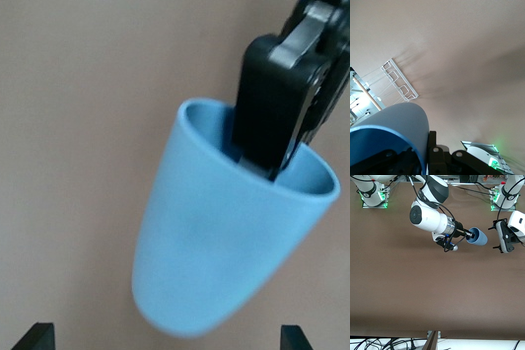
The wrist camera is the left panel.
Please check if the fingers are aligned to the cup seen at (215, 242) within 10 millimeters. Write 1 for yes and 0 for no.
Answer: 0
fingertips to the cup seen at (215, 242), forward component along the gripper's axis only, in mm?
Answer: approximately 76 millimeters
